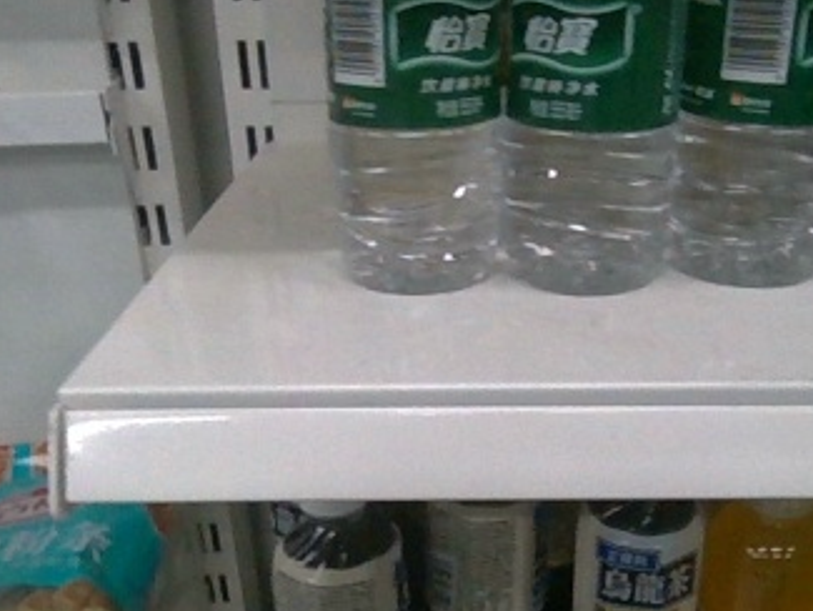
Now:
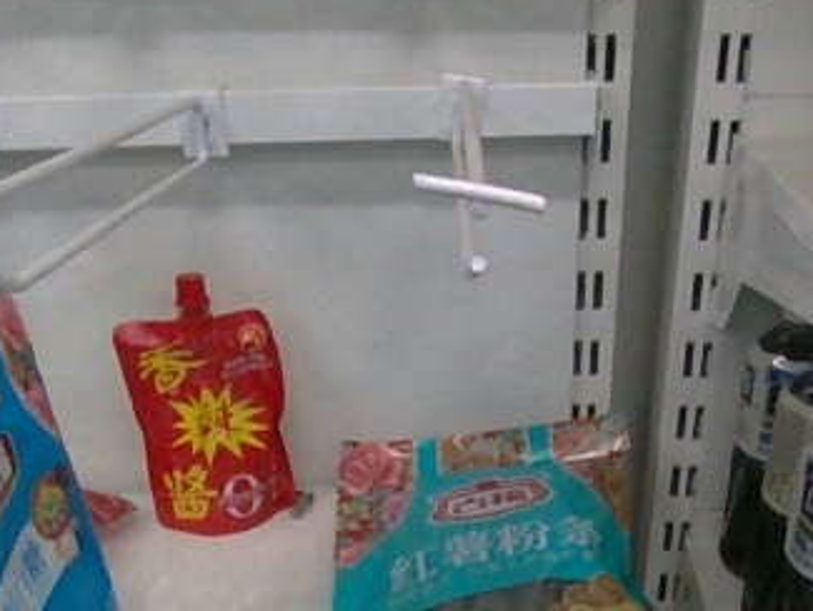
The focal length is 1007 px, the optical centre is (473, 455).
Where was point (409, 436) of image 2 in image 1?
[8, 442]
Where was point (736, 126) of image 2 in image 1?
[270, 132]
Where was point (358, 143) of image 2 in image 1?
out of view
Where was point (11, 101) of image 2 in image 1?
out of view
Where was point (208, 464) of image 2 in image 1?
out of view
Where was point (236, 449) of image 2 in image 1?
out of view
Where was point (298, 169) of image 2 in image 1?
out of view
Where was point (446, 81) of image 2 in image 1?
out of view
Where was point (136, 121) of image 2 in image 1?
out of view
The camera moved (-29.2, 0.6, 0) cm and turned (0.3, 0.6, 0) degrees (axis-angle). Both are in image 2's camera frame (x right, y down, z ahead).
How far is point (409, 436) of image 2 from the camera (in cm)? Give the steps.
Match in image 1: (8, 442)
Lens distortion: small
With the camera's turn undone = (8, 442) rotated by (-0.3, -0.6, 0) degrees = (-5, 447)
Shift in x = -5 - 409 = -414 px
Pixels from centre = -5 - 473 = -478 px
Depth = (focal length × move right - pixels from centre × move ahead) / shift = (1007 × (-29.2) - (-478) × 0) / (-414) = (-29404.4 - 0) / (-414) = -29404.4 / (-414) = 71.0 cm
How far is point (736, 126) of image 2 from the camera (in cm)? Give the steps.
Match in image 1: (270, 132)
Lens distortion: small
With the camera's turn undone = (270, 132) rotated by (-0.3, -0.6, 0) degrees = (259, 137)
Shift in x = 259 - 736 = -477 px
Pixels from centre = 259 - 473 = -214 px
Depth = (focal length × move right - pixels from centre × move ahead) / shift = (1007 × (-29.2) - (-214) × 0) / (-477) = (-29404.4 - 0) / (-477) = -29404.4 / (-477) = 61.6 cm
